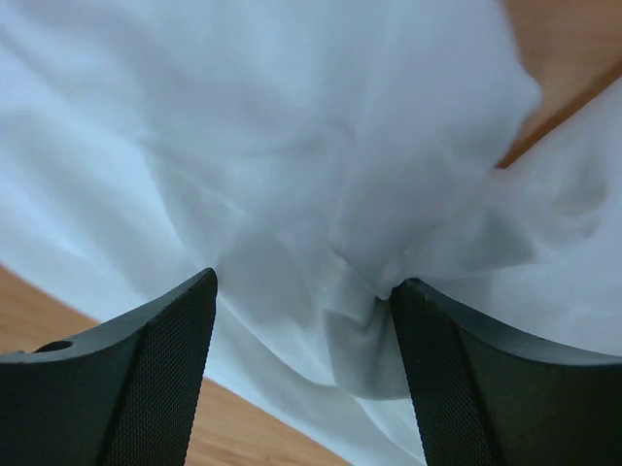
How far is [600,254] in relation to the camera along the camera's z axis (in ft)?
0.375

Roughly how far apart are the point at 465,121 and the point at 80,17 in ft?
0.462

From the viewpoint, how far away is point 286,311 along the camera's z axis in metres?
0.156

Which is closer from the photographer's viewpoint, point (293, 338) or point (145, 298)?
point (293, 338)

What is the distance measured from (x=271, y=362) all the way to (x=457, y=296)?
0.088 m

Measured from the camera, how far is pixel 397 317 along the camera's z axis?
142 millimetres

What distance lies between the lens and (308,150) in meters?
0.134

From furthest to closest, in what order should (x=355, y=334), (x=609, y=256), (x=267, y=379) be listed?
(x=267, y=379) → (x=355, y=334) → (x=609, y=256)

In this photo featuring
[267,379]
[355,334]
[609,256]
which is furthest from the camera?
[267,379]

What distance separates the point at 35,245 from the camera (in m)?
0.189

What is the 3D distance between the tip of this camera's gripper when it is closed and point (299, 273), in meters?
0.005

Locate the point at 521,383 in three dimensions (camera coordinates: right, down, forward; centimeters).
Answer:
(3.5, 2.5, 6.1)

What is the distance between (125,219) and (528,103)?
0.160 meters

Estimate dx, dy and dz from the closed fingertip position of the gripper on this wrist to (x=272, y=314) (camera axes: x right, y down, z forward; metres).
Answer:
(-0.013, 0.014, 0.008)

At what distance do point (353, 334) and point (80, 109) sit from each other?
0.141 meters

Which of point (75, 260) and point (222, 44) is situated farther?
point (75, 260)

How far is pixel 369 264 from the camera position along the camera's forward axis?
140 millimetres

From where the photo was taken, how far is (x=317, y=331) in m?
0.153

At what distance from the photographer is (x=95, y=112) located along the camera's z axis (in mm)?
149

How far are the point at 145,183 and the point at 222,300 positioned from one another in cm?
6.0

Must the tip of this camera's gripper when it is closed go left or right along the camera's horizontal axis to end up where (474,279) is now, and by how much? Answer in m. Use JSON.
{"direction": "right", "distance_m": 0.060}

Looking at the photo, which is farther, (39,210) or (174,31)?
(39,210)

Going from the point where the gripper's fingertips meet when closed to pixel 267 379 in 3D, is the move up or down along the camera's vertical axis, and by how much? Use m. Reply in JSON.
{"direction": "down", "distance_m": 0.049}

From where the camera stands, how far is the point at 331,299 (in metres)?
0.148

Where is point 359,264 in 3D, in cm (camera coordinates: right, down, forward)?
(2.0, 1.2, 14.1)

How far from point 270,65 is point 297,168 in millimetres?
36

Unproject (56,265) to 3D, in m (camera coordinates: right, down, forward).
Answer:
(-0.129, 0.018, 0.192)
